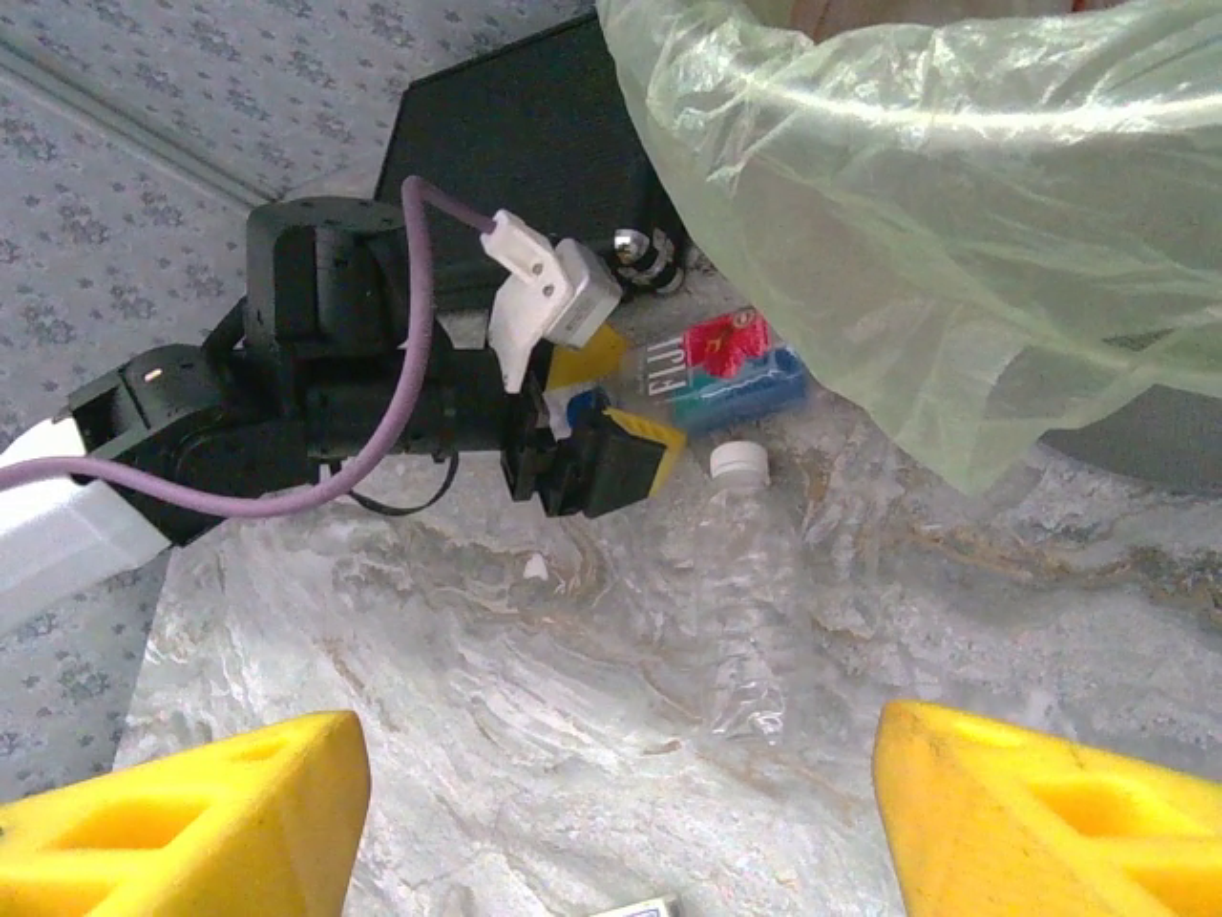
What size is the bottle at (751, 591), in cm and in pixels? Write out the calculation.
True size ~ 15.8 cm
Edge pixels: (739, 441), (764, 740)
Size in pixels = sqrt((764 - 739)**2 + (740 - 441)**2) = 300 px
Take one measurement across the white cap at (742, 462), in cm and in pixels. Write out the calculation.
True size ~ 3.1 cm
Edge pixels: (711, 462), (768, 462)
Size in pixels = 768 - 711 = 57 px
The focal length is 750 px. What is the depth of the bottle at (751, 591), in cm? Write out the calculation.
Distance = focal length * true size / size in pixels = 750 * 15.8 / 300 = 39.5 cm
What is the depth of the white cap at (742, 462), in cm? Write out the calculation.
Distance = focal length * true size / size in pixels = 750 * 3.1 / 57 = 40.8 cm
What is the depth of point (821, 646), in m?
0.383
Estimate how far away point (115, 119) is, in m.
0.793
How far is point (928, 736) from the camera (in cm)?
7.9
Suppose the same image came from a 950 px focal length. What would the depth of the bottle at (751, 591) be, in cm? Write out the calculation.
Distance = focal length * true size / size in pixels = 950 * 15.8 / 300 = 50.0 cm
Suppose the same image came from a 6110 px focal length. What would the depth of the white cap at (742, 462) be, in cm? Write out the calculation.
Distance = focal length * true size / size in pixels = 6110 * 3.1 / 57 = 332.3 cm
